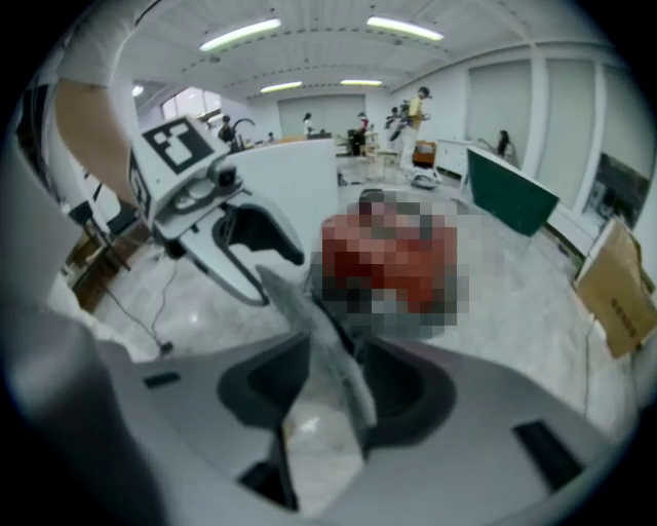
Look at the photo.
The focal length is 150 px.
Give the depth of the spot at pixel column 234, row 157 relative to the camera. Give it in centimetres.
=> 45.7 centimetres
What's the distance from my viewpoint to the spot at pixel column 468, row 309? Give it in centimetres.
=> 52.2 centimetres
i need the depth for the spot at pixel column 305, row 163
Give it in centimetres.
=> 53.2 centimetres
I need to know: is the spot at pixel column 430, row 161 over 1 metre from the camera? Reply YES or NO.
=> YES
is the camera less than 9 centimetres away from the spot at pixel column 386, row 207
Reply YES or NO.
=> NO
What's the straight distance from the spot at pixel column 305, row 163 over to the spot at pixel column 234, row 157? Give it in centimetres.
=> 27.2 centimetres
